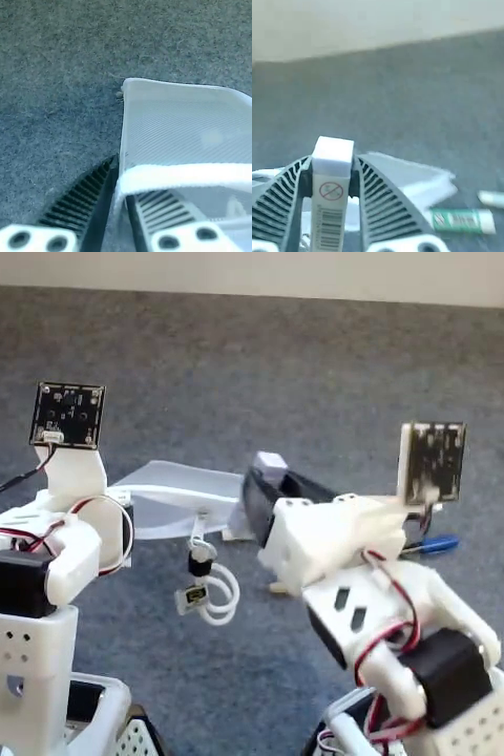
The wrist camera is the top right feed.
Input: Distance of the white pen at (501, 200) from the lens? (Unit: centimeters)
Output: 27.8 centimeters
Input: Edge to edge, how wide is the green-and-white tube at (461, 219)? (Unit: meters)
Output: 0.026 meters
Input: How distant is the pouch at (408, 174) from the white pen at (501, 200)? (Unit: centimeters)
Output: 10.9 centimeters
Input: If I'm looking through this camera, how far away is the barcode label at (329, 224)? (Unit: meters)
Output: 0.134 meters
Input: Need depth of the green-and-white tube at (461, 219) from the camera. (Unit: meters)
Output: 0.274 meters
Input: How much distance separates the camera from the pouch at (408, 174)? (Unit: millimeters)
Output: 350 millimeters
